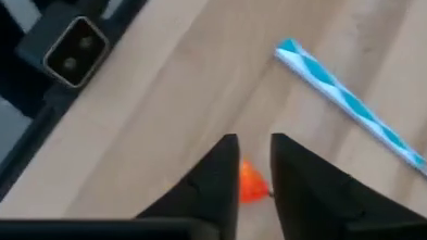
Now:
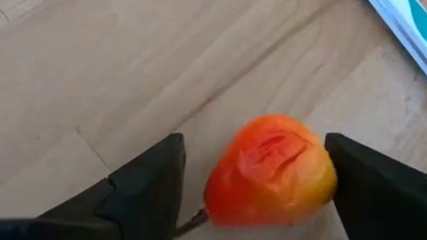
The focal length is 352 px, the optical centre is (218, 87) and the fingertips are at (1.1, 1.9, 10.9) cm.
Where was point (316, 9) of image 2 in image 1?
[258, 75]
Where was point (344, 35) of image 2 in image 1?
[276, 85]
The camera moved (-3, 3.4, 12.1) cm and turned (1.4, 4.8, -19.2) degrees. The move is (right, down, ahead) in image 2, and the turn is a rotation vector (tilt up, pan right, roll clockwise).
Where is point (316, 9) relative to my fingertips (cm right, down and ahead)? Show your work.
Same point in image 1: (258, 75)
Lens distortion: small
With the camera's turn undone = (258, 75) rotated by (-1.4, -4.8, 19.2) degrees = (229, 92)
Parallax in x = 229 - 316 = -87 px
Pixels from centre = 229 - 218 = 11 px
Depth = (focal length * move right - pixels from centre * move ahead) / parallax = (352 * (-3) - 11 * 12.1) / (-87) = (-1056 - 133.1) / (-87) = -1189.1 / (-87) = 13.7 cm
Right of the camera = (x - centre x) * depth / focal length = (316 - 218) * 13.7 / 352 = 3.8 cm
Down from the camera = (y - centre y) * depth / focal length = (9 - 87) * 13.7 / 352 = -3.0 cm
From the fingertips = (right, down, depth) - fingertips = (3.8, -3.0, 13.7) - (1.1, 1.9, 10.9) = (2.7, -4.9, 2.8) cm
Between the fingers? no
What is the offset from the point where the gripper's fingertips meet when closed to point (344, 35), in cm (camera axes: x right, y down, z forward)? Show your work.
Same point in image 1: (276, 85)
Lens distortion: small
With the camera's turn undone = (276, 85) rotated by (-1.4, -4.8, 19.2) degrees = (243, 108)
Parallax in x = 243 - 344 = -101 px
Pixels from centre = 243 - 218 = 25 px
Depth = (focal length * move right - pixels from centre * move ahead) / parallax = (352 * (-3) - 25 * 12.1) / (-101) = (-1056 - 302.5) / (-101) = -1358.5 / (-101) = 13.5 cm
Right of the camera = (x - centre x) * depth / focal length = (344 - 218) * 13.5 / 352 = 4.8 cm
Down from the camera = (y - centre y) * depth / focal length = (35 - 87) * 13.5 / 352 = -2.0 cm
From the fingertips = (right, down, depth) - fingertips = (4.8, -2.0, 13.5) - (1.1, 1.9, 10.9) = (3.7, -3.9, 2.6) cm
Between the fingers? no
